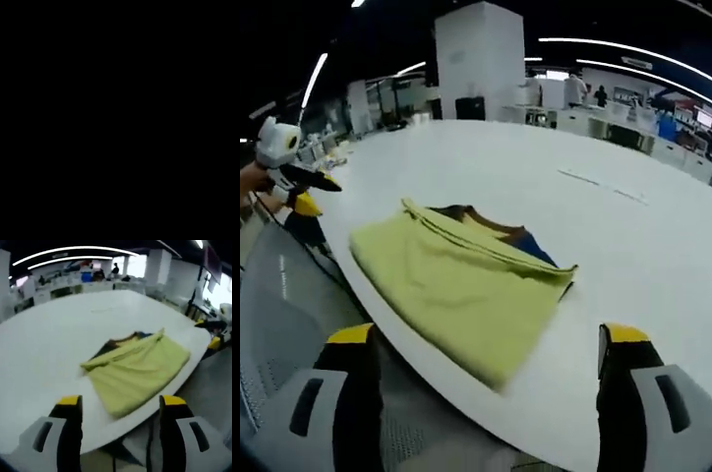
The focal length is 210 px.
As the crow flies, the white table located at (650, 246) to pixel (441, 222) is forty centimetres.
Given the thin strip located at (596, 184) and the white table located at (650, 246), the farther one from the lens is the thin strip.
Seen from the camera, the yellow-green garment located at (457, 285) lies at a depth of twenty-eight centimetres.
A straight line from pixel (580, 128) to the thin strip located at (596, 184) would be one hundred ninety-nine centimetres long.
The camera is separated from pixel (441, 222) by thirty-seven centimetres.
Pixel (580, 128) sits one hundred ninety-two centimetres from the camera.
